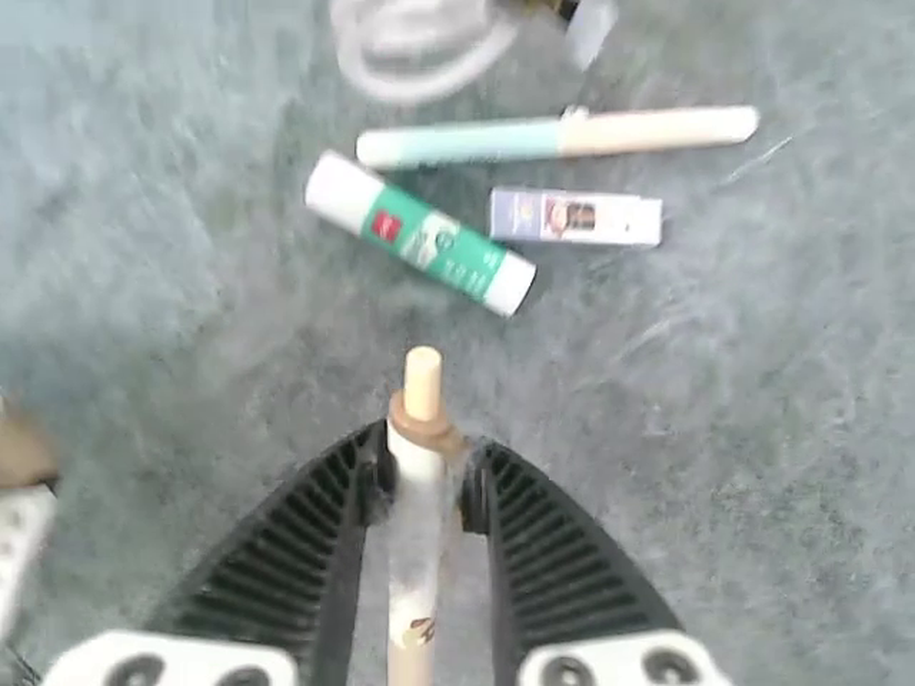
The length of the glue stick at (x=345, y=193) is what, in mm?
83 millimetres
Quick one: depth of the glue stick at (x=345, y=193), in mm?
218 millimetres
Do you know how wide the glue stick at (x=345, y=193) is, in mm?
20 millimetres
